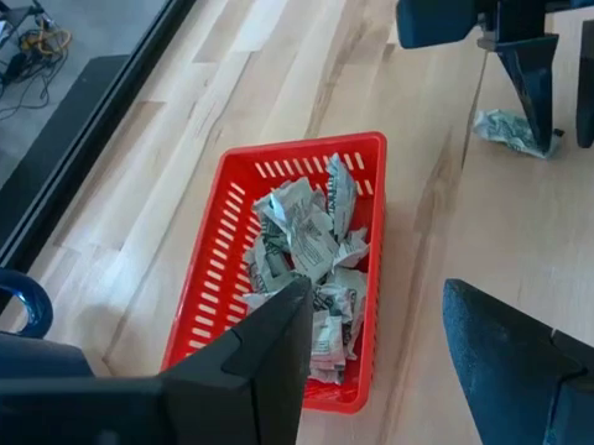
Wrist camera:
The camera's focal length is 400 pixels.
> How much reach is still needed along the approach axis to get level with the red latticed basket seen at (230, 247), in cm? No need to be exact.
14 cm
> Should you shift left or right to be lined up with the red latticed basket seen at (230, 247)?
left
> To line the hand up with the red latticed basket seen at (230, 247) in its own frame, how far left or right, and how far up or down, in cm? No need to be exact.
left 8 cm; down 5 cm
